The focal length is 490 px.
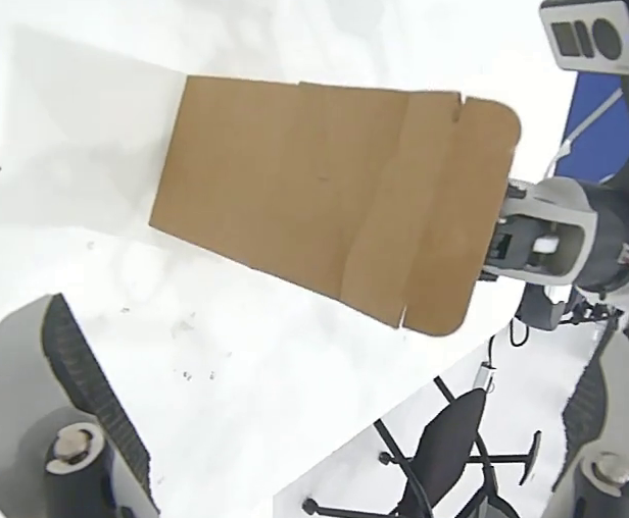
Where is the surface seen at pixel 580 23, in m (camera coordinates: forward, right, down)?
(0.210, 0.113, -0.101)

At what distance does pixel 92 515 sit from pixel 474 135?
0.146 meters

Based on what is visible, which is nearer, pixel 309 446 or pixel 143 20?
pixel 143 20

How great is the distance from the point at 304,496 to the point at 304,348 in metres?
1.561

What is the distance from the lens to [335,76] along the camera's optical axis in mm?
339

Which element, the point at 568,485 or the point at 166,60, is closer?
the point at 568,485

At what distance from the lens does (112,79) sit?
0.232m

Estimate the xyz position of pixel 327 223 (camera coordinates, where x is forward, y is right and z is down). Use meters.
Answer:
(0.190, 0.005, -0.013)

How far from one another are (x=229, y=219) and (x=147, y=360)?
114mm

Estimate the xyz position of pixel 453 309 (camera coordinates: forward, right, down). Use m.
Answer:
(0.159, 0.046, 0.017)

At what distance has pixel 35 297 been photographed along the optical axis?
0.230 metres

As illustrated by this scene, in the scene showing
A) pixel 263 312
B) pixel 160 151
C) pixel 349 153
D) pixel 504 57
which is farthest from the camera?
pixel 504 57

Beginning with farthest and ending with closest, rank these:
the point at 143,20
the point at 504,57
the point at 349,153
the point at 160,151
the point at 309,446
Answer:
the point at 504,57 → the point at 309,446 → the point at 160,151 → the point at 143,20 → the point at 349,153

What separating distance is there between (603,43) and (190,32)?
0.619 ft

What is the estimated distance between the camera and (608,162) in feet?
4.457

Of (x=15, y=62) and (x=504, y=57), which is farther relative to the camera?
(x=504, y=57)

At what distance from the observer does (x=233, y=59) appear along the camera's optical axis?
277mm

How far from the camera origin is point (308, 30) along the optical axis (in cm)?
31.0

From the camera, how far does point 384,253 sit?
0.173 metres

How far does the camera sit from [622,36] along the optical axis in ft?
0.618

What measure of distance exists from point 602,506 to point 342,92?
0.532 ft

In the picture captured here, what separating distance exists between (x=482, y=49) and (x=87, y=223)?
398 millimetres

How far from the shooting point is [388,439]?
1509 millimetres
